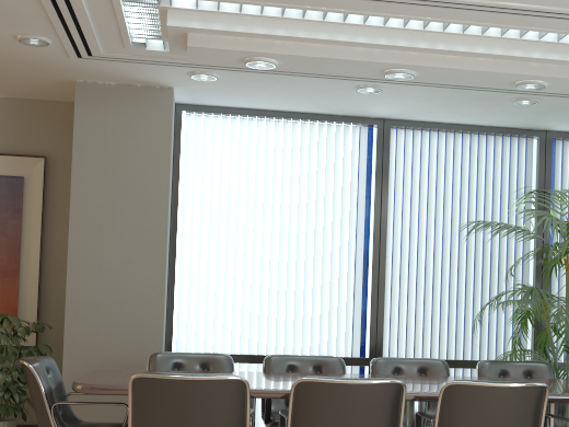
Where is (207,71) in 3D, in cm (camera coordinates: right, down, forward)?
(-59, -110, 771)

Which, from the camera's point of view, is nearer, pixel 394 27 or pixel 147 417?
pixel 147 417

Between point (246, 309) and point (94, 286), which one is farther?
point (246, 309)

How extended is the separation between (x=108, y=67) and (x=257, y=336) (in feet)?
9.16

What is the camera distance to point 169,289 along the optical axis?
8827 millimetres

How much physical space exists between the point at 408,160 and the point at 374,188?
0.47 metres

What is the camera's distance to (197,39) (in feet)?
20.6

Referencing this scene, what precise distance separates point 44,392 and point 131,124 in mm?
2992

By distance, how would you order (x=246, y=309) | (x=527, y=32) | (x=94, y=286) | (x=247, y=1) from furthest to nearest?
(x=246, y=309) > (x=94, y=286) > (x=527, y=32) > (x=247, y=1)

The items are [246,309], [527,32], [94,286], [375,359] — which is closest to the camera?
[527,32]

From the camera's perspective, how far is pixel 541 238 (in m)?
8.49

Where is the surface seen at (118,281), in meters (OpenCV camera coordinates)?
(-1.36, 0.57, 8.15)

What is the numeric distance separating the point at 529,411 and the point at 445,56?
2.44 metres

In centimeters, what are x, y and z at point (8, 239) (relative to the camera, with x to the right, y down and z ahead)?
(-247, 24, 898)

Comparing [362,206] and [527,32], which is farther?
[362,206]

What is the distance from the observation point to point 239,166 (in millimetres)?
9090

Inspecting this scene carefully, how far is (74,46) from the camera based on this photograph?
23.5 ft

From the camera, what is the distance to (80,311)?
8.10 meters

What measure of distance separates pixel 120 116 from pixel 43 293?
1.89 m

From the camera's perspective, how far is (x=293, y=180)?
9135mm

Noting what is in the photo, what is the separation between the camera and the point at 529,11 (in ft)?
18.7

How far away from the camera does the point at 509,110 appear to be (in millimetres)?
8471

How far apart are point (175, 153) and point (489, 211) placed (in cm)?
304
